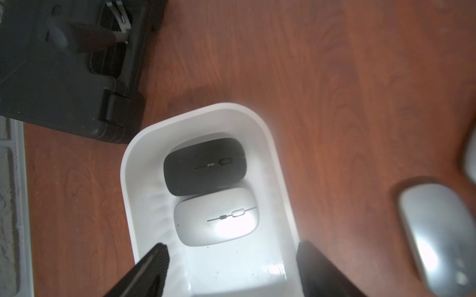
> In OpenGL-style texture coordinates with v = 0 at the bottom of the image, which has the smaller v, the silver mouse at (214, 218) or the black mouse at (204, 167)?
The silver mouse.
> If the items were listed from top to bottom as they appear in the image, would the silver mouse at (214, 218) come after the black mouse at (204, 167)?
Yes.
